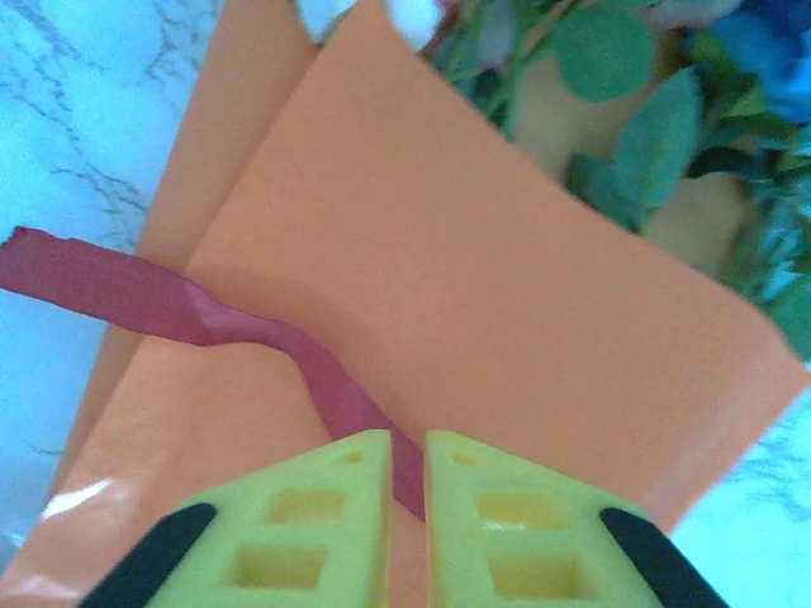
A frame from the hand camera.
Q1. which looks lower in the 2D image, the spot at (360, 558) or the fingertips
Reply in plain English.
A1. The spot at (360, 558) is lower in the 2D image.

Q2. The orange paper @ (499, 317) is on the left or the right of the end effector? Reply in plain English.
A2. That's right.

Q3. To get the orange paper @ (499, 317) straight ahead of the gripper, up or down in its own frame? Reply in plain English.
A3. For pointing at the orange paper @ (499, 317), the required vertical shift in gripper coordinates is down.

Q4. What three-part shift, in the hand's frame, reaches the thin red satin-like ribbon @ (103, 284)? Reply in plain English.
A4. Head 85 millimeters to the left, 10 millimeters up and 51 millimeters forward.

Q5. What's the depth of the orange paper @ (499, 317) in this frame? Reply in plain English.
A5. 189 millimeters from the camera.

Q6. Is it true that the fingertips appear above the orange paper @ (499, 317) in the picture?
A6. No.

